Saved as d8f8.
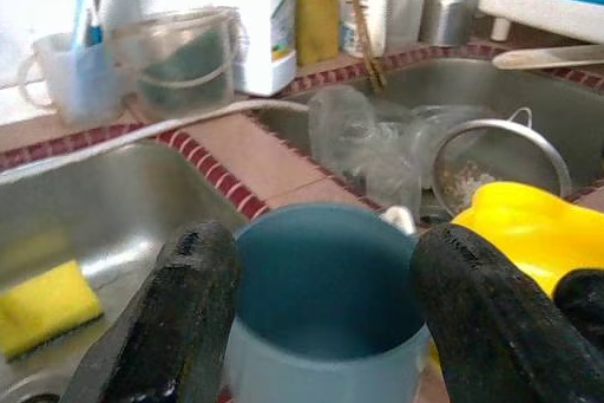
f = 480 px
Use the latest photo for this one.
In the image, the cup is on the left.
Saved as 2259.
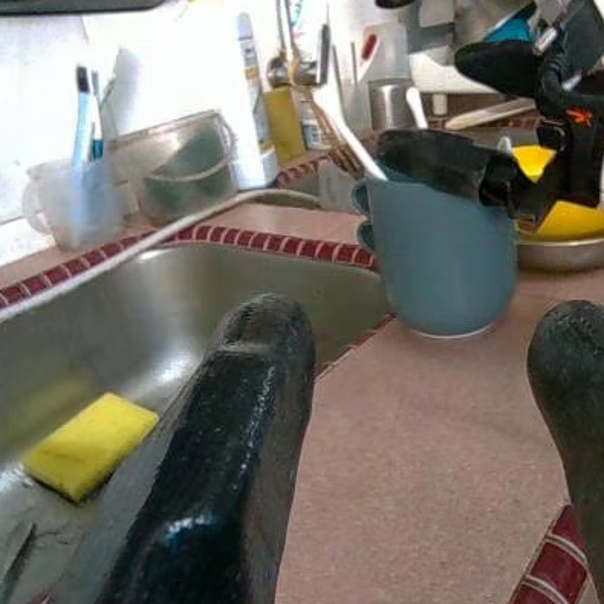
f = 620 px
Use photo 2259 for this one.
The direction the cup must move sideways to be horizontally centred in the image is left.
